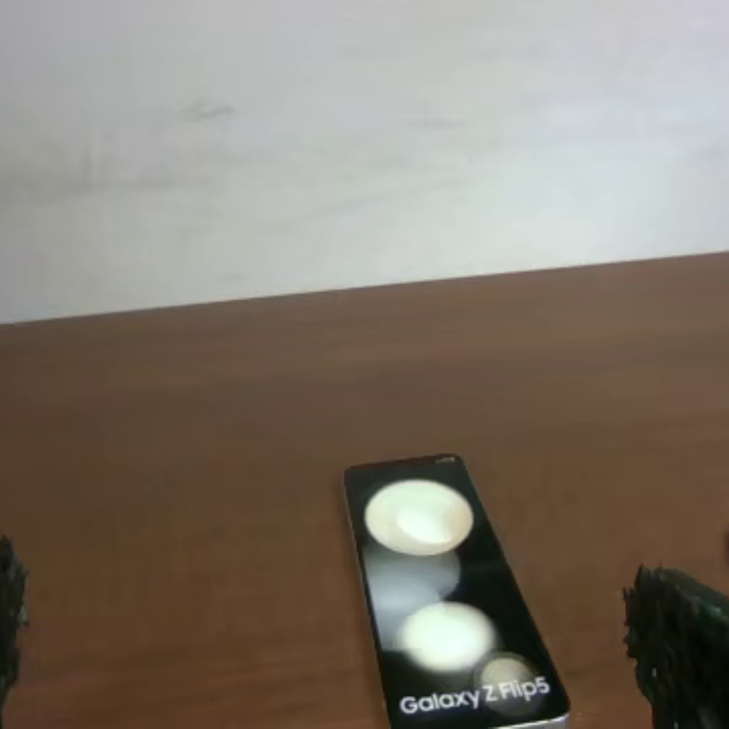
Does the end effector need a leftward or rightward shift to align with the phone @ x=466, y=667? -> Right.
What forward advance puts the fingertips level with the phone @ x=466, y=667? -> 11.8 centimeters.
